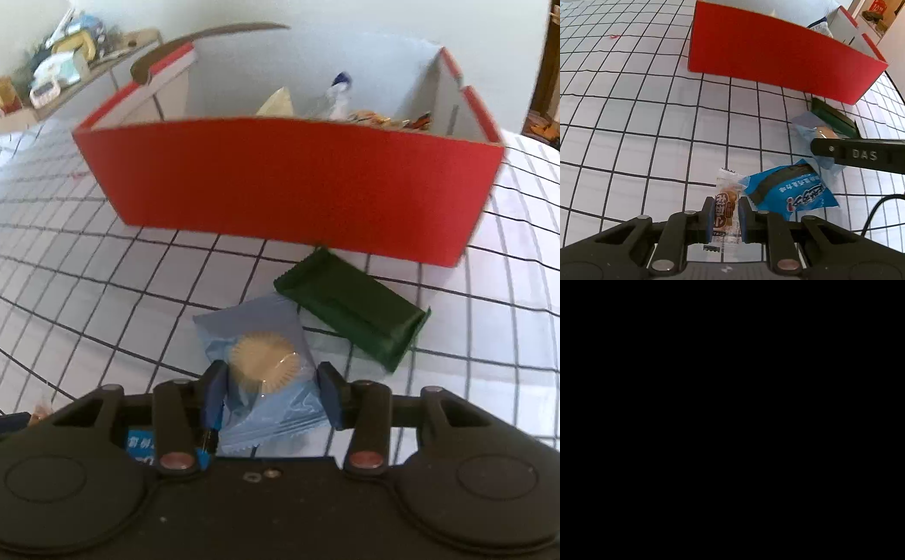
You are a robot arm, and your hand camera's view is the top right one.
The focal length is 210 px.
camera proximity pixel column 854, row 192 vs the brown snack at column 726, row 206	The brown snack at column 726, row 206
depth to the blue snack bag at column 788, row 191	17.5 cm
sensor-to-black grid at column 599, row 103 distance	22.4 cm
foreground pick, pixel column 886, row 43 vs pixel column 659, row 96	Pixel column 659, row 96
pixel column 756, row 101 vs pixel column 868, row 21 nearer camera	Pixel column 756, row 101
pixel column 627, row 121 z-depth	22.0 cm
